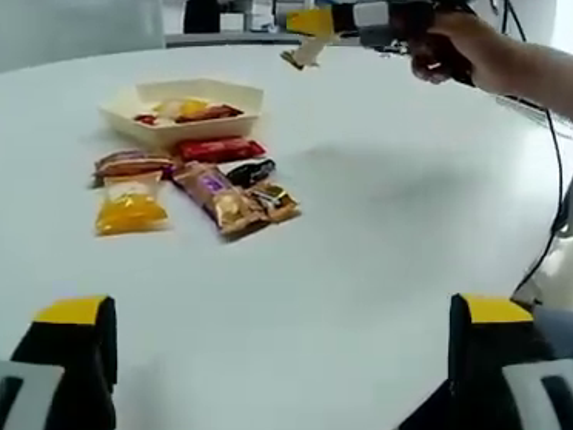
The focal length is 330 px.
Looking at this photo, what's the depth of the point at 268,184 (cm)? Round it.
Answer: 27 centimeters.
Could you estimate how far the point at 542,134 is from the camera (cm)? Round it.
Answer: 53 centimeters.
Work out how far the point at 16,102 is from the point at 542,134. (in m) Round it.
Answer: 1.09 meters.
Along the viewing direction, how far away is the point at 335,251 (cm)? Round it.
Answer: 22 centimeters.
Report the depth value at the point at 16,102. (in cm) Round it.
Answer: 44 centimeters.
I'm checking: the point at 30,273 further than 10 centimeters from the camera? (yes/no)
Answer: Yes.
